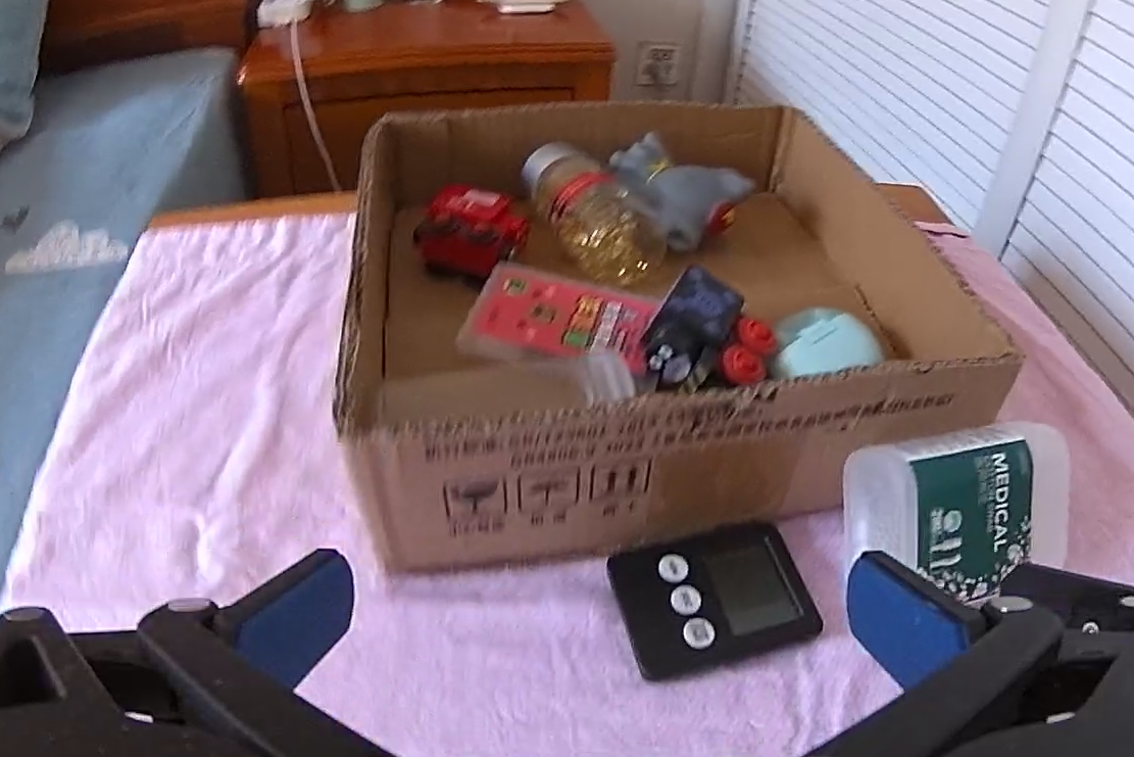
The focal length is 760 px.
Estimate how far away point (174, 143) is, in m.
0.700
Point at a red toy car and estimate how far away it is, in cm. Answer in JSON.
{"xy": [470, 232], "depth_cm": 36.7}
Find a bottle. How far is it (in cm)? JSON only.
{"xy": [606, 236], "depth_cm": 36.6}
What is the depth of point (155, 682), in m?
0.077
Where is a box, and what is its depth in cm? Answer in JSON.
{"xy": [470, 490], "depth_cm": 24.0}
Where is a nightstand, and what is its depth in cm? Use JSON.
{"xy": [458, 52], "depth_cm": 86.8}
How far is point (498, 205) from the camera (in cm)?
38.5
